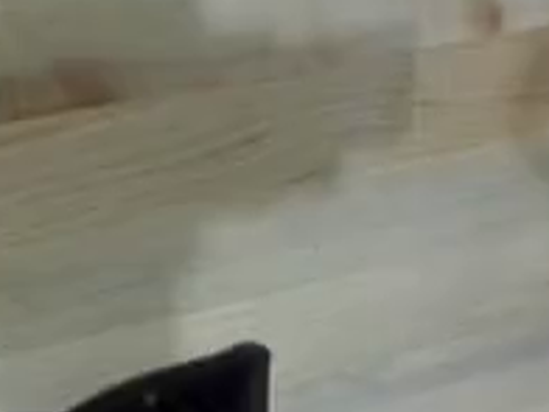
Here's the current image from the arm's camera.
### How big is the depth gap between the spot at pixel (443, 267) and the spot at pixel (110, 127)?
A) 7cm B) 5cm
A

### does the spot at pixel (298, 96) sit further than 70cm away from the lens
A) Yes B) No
B

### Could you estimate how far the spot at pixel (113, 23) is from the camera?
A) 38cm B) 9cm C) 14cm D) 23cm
A

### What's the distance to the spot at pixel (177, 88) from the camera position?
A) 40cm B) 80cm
A

